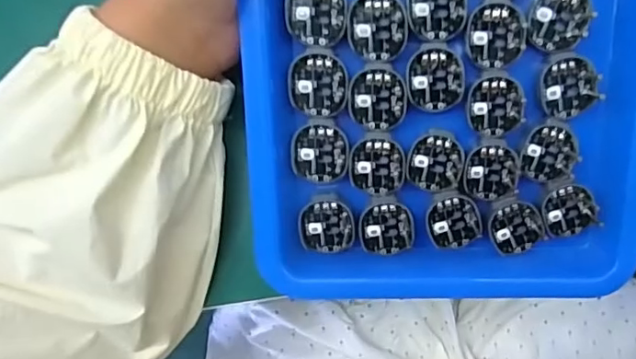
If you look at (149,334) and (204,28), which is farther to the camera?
(149,334)

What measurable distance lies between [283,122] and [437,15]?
80 millimetres

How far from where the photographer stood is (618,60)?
0.222 meters

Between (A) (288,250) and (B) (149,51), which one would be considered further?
(A) (288,250)

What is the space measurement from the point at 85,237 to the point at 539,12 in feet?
0.663

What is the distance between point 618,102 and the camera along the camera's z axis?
0.725 ft

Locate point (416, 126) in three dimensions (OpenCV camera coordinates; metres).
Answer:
(0.045, -0.024, 0.240)

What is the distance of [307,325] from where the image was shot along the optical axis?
1.267 feet

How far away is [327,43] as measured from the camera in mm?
238

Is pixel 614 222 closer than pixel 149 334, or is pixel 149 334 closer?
pixel 614 222

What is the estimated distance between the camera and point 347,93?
0.238 metres

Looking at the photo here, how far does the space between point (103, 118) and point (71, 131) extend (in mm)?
12

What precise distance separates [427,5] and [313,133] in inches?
2.91

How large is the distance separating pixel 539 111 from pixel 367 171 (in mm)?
82

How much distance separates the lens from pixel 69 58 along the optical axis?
222 mm

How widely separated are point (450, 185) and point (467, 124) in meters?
0.029

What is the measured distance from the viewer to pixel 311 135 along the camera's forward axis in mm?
247

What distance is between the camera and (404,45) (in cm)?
23.3

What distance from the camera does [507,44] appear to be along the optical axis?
0.227 metres

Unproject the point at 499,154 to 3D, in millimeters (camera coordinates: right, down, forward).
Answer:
(84, -12, 237)

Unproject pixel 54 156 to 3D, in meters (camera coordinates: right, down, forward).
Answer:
(-0.093, -0.008, 0.220)
